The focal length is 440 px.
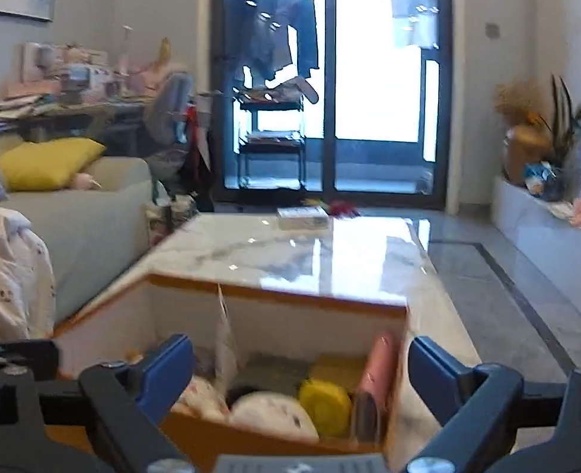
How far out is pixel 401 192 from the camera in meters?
3.103

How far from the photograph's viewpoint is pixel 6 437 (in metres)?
0.057

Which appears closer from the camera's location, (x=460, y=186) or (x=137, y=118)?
(x=137, y=118)

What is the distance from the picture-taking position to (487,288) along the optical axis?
173.0 centimetres

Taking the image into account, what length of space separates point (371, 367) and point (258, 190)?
8.686 ft

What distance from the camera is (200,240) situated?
1.019 m

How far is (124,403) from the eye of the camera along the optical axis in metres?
0.076

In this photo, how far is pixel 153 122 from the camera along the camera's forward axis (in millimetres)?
2107

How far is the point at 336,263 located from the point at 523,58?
2.520 metres

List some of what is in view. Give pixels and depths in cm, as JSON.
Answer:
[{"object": "pink roll", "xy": [384, 365], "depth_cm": 39.2}, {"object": "box", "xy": [286, 297], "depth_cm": 46.3}]

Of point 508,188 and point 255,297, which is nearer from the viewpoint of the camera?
point 255,297

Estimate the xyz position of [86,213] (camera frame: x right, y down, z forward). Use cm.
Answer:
(-68.5, -7.5, 138.2)

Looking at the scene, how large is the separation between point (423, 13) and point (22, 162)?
106.22 inches

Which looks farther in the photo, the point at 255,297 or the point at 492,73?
the point at 492,73

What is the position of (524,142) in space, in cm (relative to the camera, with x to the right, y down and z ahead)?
(130.4, -52.6, 220.7)

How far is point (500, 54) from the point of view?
2552 mm

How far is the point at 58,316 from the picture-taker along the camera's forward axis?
114.3 cm

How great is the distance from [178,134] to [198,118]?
0.140m
